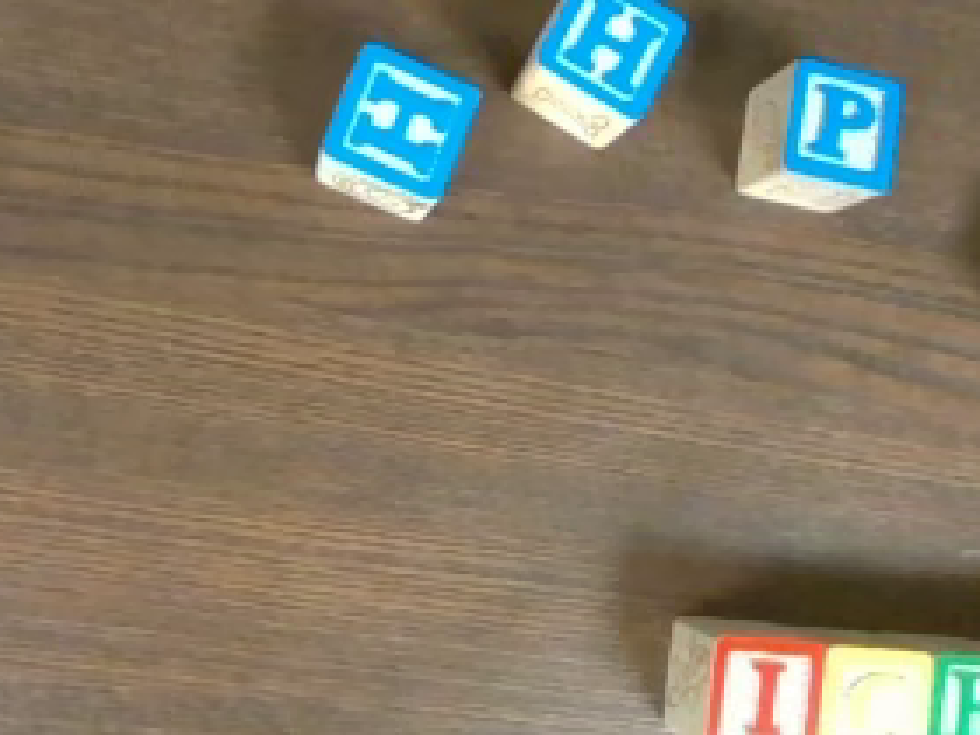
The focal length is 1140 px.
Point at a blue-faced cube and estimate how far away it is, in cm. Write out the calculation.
Pixel: (393, 145)
Edges: (370, 201), (426, 65)
Size in pixels = √((426 - 370)² + (201 - 65)²) = 147 px
True size ≈ 3.5 cm
Depth = focal length × true size / size in pixels = 1140 × 3.5 / 147 = 27.1 cm
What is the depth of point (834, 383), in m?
0.322
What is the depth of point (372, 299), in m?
0.296
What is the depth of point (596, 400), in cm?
30.8
